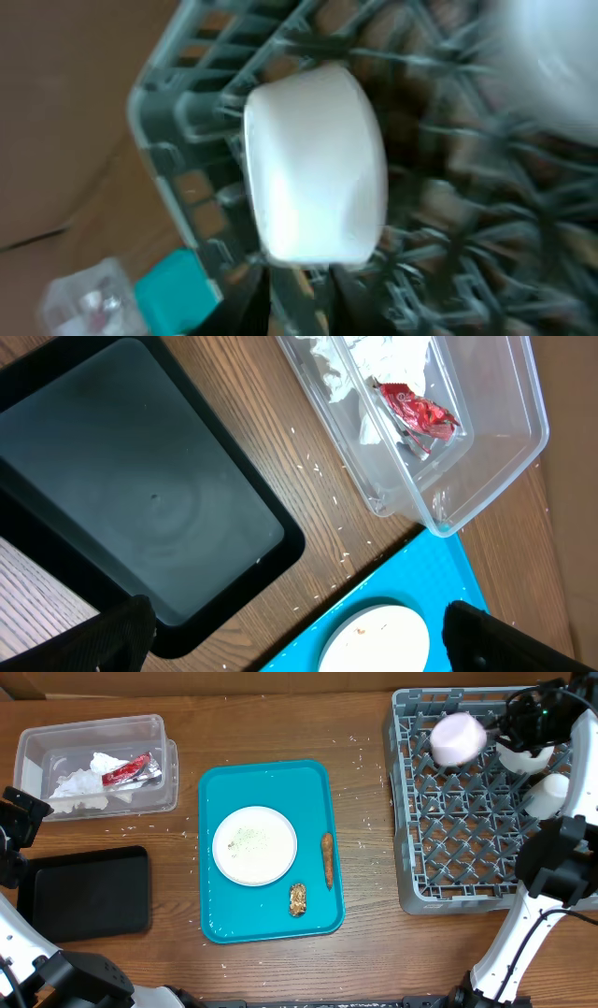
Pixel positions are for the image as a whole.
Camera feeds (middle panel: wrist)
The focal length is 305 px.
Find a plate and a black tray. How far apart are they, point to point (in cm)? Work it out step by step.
Plate: at (374, 639), depth ≈ 43.3 cm
Black tray: at (122, 494), depth ≈ 28.4 cm
Gap in the image plane ≈ 34.0 cm
Depth gap = 43.3 − 28.4 = 14.9 cm
Straight-line distance = √(gap in the image plane² + depth gap²) = √(34.0² + 14.9²) = 37.1 cm
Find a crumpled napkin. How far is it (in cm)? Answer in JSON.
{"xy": [374, 359], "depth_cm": 32.6}
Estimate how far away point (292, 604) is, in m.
0.381
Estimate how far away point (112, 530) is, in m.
0.287
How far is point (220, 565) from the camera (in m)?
0.332
